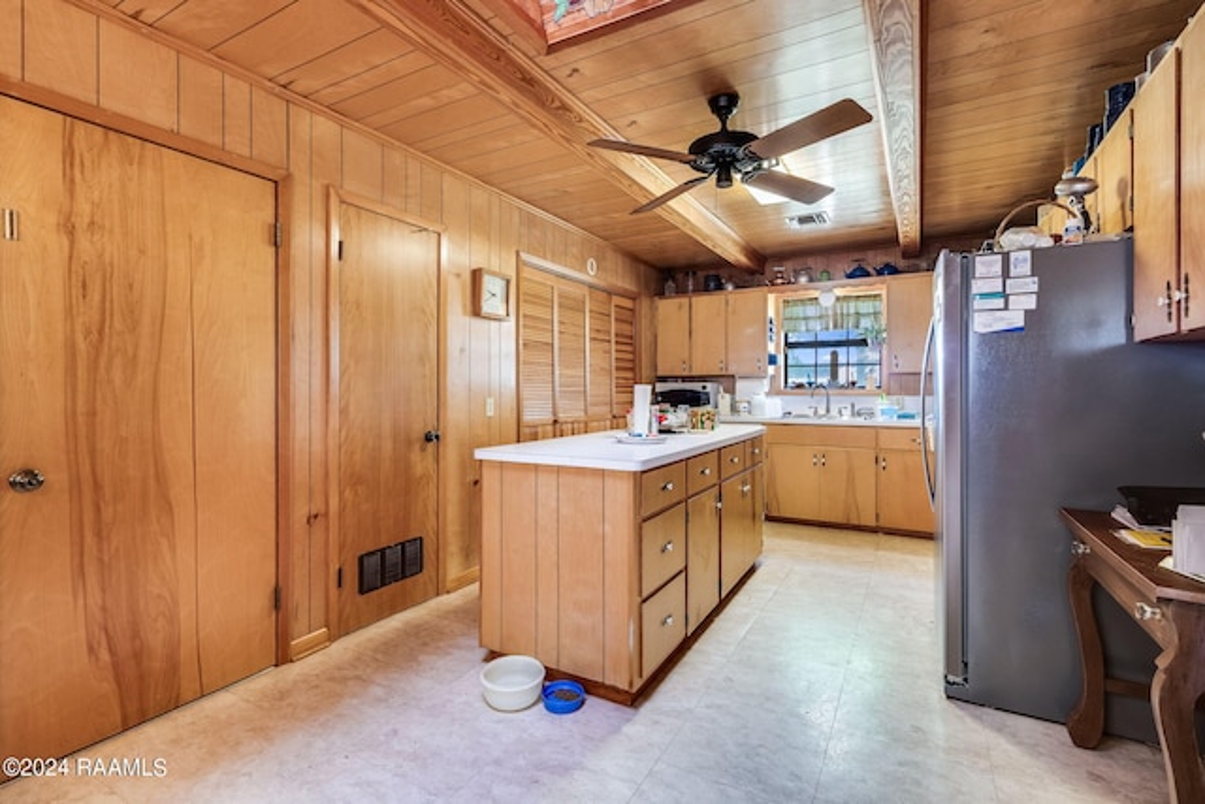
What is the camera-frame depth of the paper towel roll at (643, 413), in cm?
278.1
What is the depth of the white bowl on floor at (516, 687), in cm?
208.6
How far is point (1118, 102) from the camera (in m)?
2.01
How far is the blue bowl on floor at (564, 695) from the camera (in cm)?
206.2
